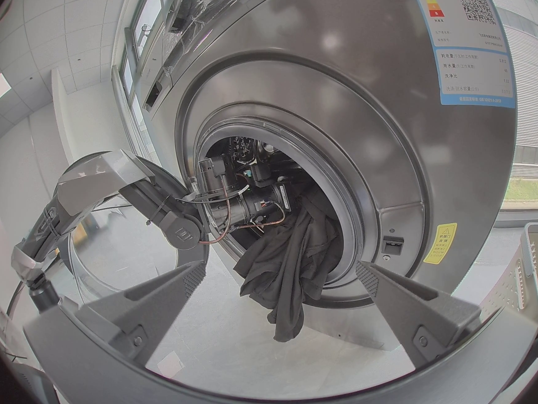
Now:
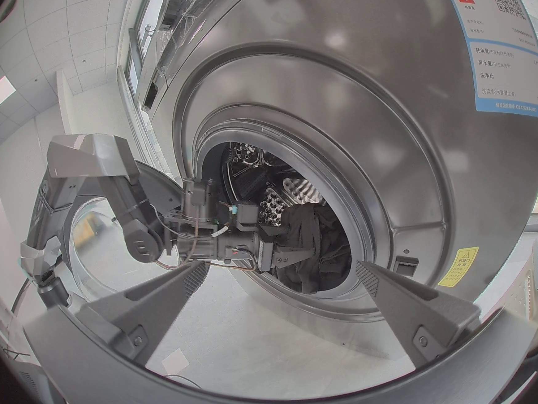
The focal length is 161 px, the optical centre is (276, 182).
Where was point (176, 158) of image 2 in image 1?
[177, 154]
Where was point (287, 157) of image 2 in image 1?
[286, 149]
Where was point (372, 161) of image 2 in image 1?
[358, 151]
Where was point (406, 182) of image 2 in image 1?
[387, 168]
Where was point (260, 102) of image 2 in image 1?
[262, 101]
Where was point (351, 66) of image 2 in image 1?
[340, 72]
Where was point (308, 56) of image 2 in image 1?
[305, 64]
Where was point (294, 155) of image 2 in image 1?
[292, 147]
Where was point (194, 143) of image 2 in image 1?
[196, 139]
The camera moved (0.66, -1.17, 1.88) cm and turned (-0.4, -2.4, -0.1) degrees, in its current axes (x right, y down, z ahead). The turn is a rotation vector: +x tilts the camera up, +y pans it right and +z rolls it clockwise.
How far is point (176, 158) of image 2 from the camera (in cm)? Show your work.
Match in image 1: (177, 154)
Lens distortion: too large to triangulate
Depth ~ 30.6 cm
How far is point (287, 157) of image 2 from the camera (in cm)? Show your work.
Match in image 1: (286, 149)
Lens distortion: small
Without the rotation = (286, 149) rotated by (0.4, 2.4, 0.1) degrees = (293, 148)
Disparity in y = 148 - 157 = -9 px, too small to triangulate
Depth ~ 13.7 cm
